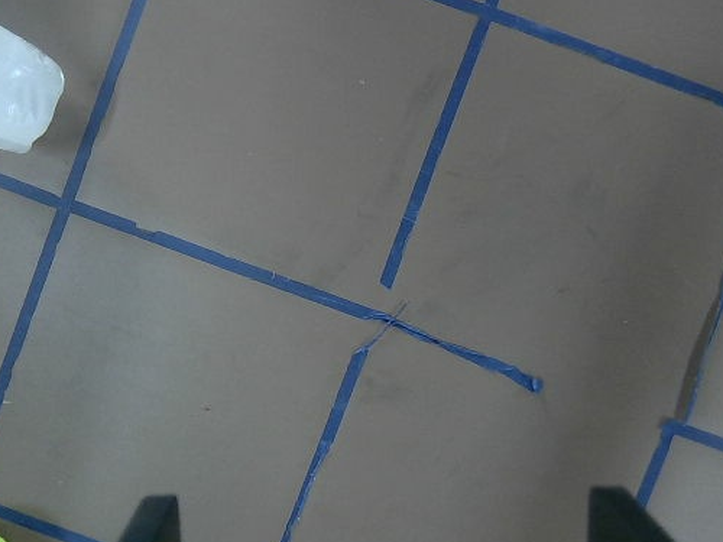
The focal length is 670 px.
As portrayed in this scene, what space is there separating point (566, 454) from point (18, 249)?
43.3 cm

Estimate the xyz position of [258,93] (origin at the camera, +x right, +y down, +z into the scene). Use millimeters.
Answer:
(-76, -130, 486)

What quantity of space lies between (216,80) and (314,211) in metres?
0.12

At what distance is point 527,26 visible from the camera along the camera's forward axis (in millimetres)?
492

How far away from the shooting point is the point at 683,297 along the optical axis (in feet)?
1.65

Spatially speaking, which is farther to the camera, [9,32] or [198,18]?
[198,18]

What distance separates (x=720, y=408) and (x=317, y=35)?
1.326ft

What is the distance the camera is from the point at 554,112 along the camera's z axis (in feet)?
1.62

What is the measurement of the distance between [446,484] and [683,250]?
24.5 cm

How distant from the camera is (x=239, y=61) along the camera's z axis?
48.5 centimetres

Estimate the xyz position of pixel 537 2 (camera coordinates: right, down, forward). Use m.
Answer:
(0.127, -0.195, 0.491)

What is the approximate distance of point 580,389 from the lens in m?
0.51

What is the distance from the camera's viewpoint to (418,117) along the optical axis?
49.1 cm

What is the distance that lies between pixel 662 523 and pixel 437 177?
308mm

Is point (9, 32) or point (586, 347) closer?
point (9, 32)

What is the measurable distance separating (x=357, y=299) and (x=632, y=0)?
29.4cm

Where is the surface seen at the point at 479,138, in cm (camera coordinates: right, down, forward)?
(8.6, -9.7, 49.4)

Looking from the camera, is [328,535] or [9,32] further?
[328,535]

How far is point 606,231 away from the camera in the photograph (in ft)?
1.64

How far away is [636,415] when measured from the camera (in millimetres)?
507

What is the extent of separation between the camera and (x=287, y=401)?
1.630 ft
